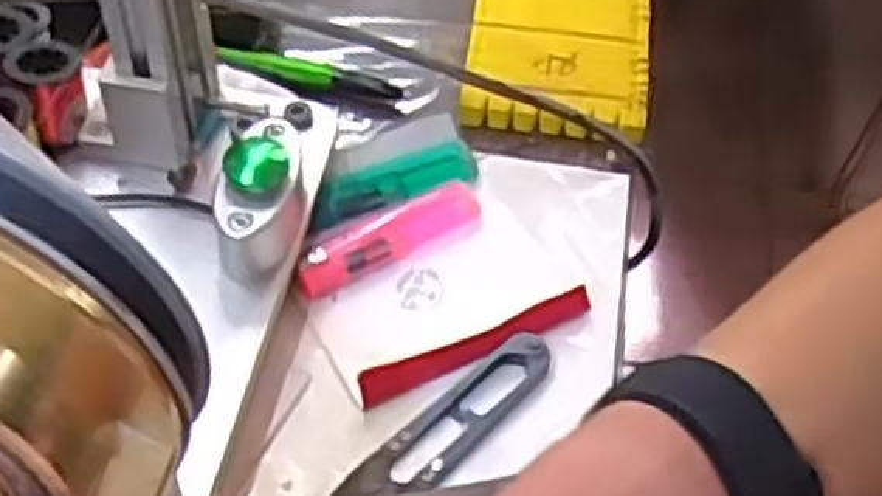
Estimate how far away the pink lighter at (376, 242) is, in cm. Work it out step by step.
Edges: (295, 278), (477, 195)
True span ≈ 7.8 cm
Span in pixels = √((477 − 295)² + (278 − 195)²) = 200 px
Focal length ≈ 1170 px
Distance = focal length × true span ÷ span in pixels = 1170 × 7.8 ÷ 200 = 45.6 cm
